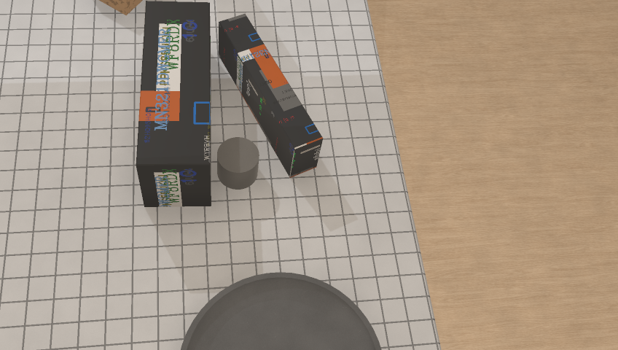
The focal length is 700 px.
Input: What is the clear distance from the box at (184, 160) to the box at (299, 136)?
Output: 8 mm.
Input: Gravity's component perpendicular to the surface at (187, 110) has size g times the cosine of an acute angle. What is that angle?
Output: 0°.
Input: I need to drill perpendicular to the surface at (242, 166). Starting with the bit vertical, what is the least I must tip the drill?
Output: 0°.
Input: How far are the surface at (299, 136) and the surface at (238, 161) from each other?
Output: 58 mm.
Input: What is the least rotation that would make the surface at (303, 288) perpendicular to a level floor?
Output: 62°.
